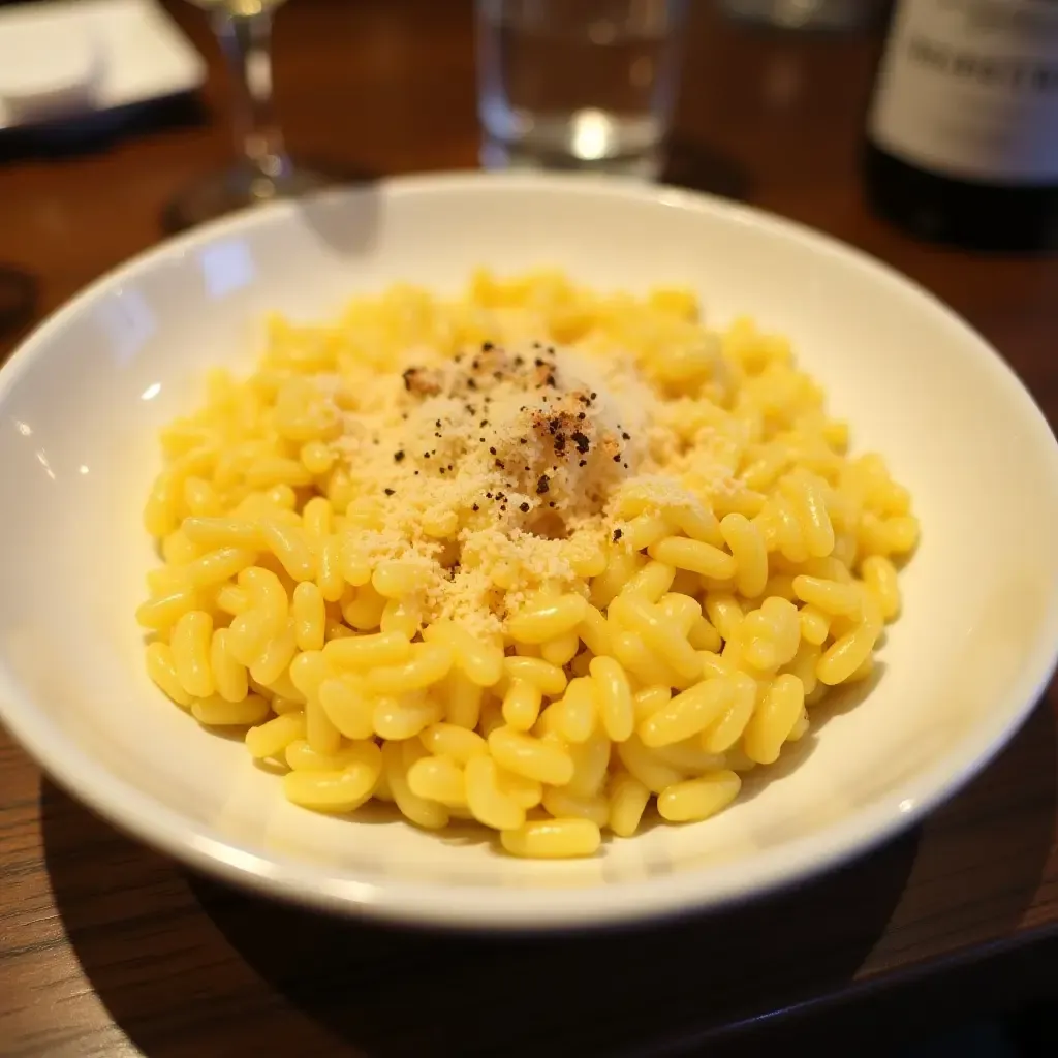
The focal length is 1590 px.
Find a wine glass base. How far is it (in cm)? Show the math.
Position in the image: (237, 193)
Edges: (165, 211), (335, 179)
Size in pixels = √((335 - 165)² + (211 - 179)²) = 173 px
Physical size ≈ 6.5 cm
Distance from the camera = focal length · physical size / size in pixels = 1590 · 6.5 / 173 = 59.7 cm
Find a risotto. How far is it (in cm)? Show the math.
Position in the image: (518, 558)
Edges: (152, 573), (909, 553)
Size in pixels = √((909 - 152)² + (573 - 553)²) = 757 px
Physical size ≈ 18.7 cm
Distance from the camera = focal length · physical size / size in pixels = 1590 · 18.7 / 757 = 39.3 cm
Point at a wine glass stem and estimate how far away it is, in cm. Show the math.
Position in the image: (254, 90)
Edges: (239, 16), (269, 179)
Size in pixels = √((269 - 239)² + (179 - 16)²) = 166 px
Physical size ≈ 6.3 cm
Distance from the camera = focal length · physical size / size in pixels = 1590 · 6.3 / 166 = 60.3 cm
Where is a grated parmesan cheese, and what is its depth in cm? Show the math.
Position in the image: (494, 465)
Edges: (354, 493), (672, 433)
Size in pixels = √((672 - 354)² + (493 - 433)²) = 324 px
Physical size ≈ 8.2 cm
Distance from the camera = focal length · physical size / size in pixels = 1590 · 8.2 / 324 = 40.2 cm
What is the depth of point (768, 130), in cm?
66.6
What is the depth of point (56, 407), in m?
0.42
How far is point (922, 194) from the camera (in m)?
0.58
